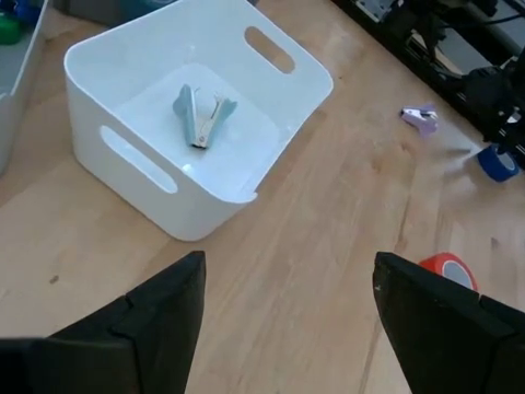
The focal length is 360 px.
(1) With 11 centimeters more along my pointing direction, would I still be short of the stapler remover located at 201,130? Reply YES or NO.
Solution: YES.
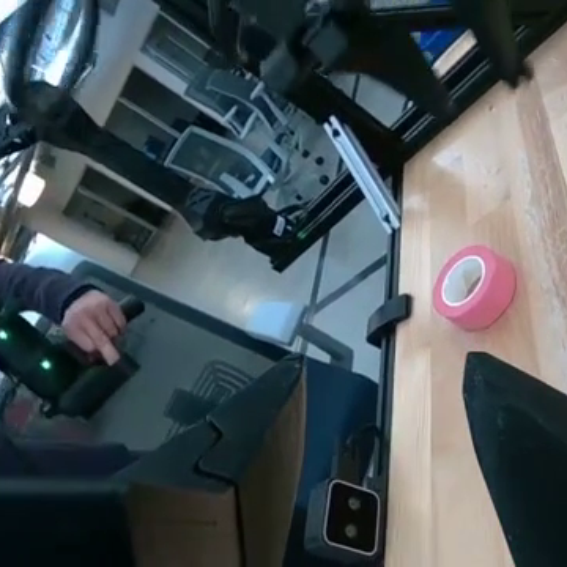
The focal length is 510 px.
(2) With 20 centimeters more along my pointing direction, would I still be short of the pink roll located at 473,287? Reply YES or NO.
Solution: YES.
